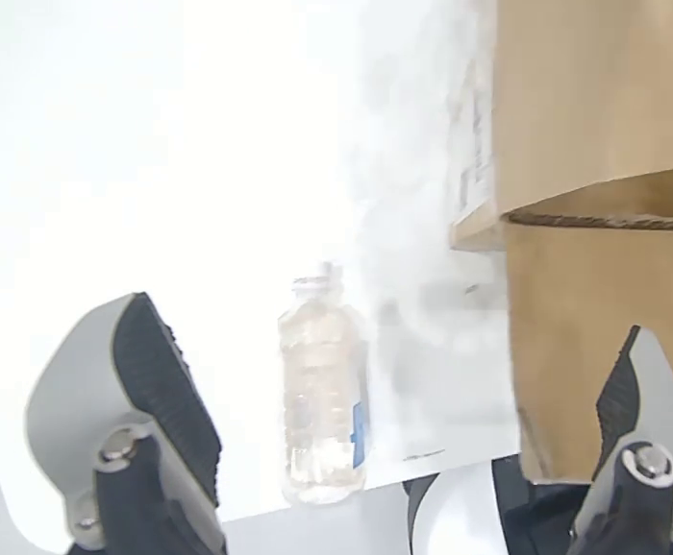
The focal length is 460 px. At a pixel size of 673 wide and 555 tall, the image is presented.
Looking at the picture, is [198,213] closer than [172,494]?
No

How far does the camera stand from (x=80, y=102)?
1.328 feet

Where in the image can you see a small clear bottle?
[324,396]

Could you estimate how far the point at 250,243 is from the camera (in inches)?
15.52

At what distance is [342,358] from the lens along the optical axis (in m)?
0.344

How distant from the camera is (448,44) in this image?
0.383m

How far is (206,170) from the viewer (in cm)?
39.8

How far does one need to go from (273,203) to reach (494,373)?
0.233m

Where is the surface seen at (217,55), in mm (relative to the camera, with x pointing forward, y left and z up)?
(397, 96, 181)

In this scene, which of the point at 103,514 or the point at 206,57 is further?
the point at 206,57

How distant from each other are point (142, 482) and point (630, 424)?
9.7cm

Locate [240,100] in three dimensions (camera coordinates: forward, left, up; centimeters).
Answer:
(39.6, 7.7, 14.4)

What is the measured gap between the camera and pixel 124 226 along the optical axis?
0.403 m

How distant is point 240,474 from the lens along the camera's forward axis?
15.35 inches

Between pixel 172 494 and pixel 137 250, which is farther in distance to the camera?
pixel 137 250

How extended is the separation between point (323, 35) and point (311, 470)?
0.345 m

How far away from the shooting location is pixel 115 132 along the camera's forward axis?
0.403m

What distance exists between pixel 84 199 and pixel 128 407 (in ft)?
1.195
